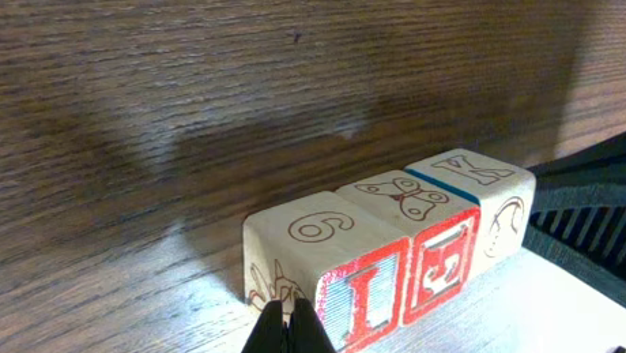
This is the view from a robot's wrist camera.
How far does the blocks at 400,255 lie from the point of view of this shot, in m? 0.110
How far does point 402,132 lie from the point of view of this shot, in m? 0.143
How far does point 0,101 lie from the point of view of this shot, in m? 0.072
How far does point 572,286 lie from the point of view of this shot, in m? 0.326
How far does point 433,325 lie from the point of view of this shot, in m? 0.205
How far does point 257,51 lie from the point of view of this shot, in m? 0.100
